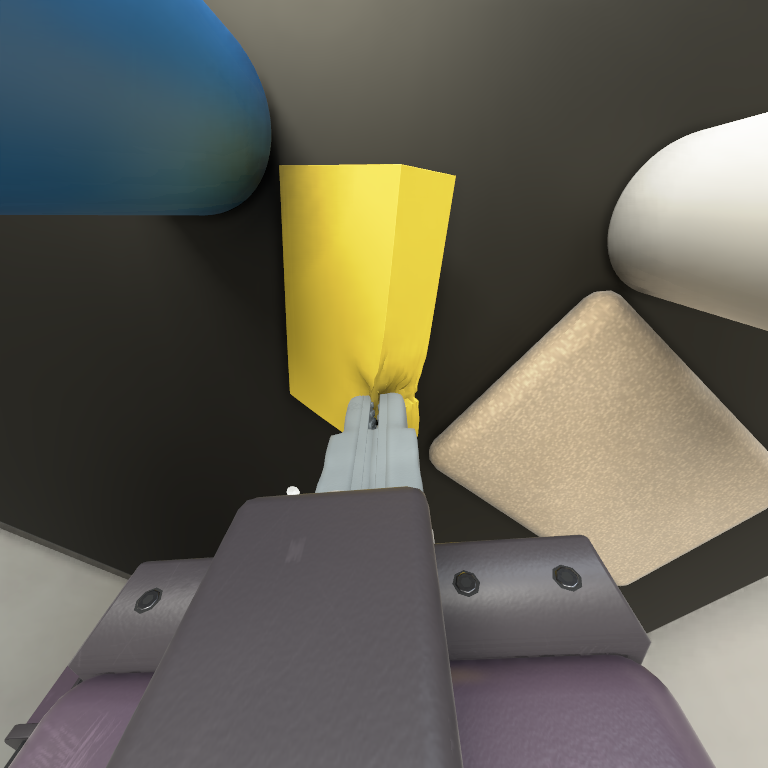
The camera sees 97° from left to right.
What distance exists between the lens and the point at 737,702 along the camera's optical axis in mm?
307

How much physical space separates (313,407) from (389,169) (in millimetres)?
125

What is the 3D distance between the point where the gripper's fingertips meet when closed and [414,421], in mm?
22

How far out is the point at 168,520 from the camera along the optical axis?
11.08 inches

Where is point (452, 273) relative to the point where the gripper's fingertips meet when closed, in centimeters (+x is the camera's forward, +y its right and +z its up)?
(3.2, 4.1, 7.9)

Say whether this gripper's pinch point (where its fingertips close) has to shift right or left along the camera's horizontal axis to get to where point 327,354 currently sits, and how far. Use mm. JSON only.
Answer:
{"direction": "left", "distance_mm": 26}

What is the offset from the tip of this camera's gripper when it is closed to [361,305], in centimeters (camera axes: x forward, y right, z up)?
(-2.1, -0.7, 4.9)

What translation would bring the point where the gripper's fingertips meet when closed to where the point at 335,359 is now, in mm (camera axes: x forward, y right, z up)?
(6, -21, 29)

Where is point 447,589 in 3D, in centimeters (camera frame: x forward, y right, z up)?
(6.0, 1.1, -3.7)

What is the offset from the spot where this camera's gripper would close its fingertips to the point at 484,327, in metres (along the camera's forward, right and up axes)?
(0.046, 0.063, 0.051)

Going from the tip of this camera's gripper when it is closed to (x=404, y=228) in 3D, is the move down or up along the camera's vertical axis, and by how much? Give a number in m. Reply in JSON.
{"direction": "up", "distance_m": 0.070}

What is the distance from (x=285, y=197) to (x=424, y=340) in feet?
0.308

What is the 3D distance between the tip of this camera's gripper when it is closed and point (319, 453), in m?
0.107

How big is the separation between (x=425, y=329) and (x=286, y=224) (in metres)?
0.086

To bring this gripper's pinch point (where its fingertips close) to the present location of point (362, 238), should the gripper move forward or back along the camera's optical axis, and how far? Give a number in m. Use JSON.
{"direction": "back", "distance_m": 0.032}

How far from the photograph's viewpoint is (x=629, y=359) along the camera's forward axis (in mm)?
185

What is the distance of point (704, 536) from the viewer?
247mm

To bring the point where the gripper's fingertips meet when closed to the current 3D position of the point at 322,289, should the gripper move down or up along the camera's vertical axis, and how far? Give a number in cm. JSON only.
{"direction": "up", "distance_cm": 6.0}

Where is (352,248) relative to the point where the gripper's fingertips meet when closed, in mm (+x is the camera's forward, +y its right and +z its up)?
(-26, -10, 70)

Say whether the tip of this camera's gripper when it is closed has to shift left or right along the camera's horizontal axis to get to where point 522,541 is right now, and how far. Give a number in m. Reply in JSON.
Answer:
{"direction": "right", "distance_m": 0.030}
